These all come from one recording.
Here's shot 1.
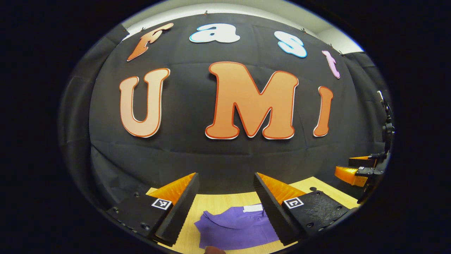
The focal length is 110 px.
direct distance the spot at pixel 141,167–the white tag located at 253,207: 615 mm
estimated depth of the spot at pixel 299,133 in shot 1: 462 mm
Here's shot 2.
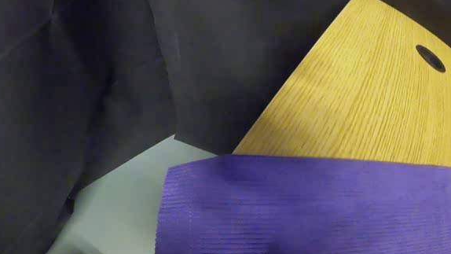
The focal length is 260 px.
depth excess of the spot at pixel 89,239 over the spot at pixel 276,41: 185 mm
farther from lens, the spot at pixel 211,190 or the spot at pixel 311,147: The spot at pixel 311,147
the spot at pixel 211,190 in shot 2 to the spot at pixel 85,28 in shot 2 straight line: 504 mm
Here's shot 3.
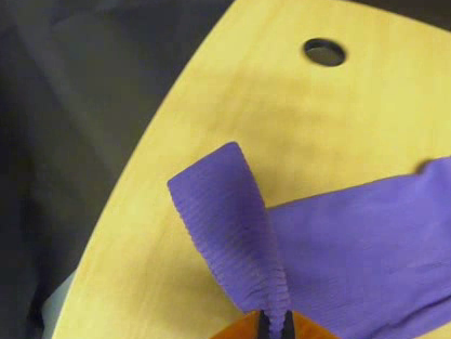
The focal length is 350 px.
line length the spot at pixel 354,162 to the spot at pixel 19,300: 878 mm
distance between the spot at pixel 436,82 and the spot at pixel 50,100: 724 mm
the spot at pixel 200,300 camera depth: 270 mm
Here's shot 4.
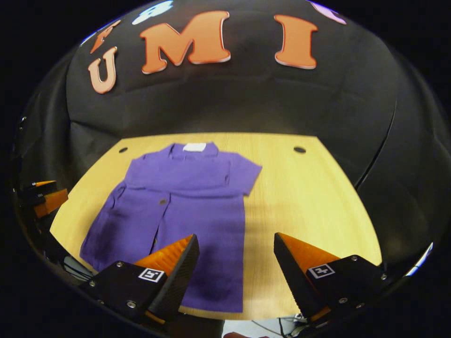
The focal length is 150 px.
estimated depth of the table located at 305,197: 350 mm
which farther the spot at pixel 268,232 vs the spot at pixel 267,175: The spot at pixel 267,175
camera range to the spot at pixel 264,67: 395 mm
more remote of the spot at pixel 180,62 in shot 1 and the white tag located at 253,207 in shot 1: The white tag located at 253,207 in shot 1
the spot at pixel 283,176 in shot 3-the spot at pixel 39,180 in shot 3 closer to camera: The spot at pixel 283,176 in shot 3
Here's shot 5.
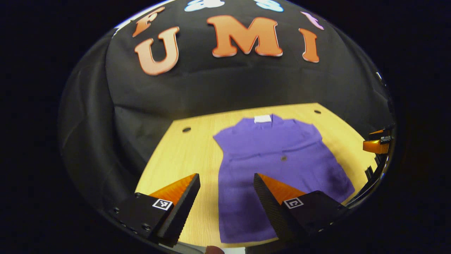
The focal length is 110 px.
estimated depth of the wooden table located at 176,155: 470 mm
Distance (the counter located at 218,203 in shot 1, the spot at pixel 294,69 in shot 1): 858 mm
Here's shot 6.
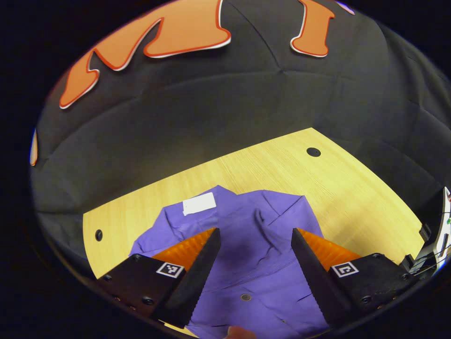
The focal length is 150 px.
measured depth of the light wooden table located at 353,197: 326 mm
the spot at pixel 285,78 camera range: 320 mm
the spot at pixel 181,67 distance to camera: 230 mm
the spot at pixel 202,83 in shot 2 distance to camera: 666 mm
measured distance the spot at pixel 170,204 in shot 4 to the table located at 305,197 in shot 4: 341 mm
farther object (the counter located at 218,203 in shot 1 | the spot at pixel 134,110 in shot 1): The counter located at 218,203 in shot 1
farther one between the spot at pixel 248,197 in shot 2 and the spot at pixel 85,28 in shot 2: The spot at pixel 85,28 in shot 2
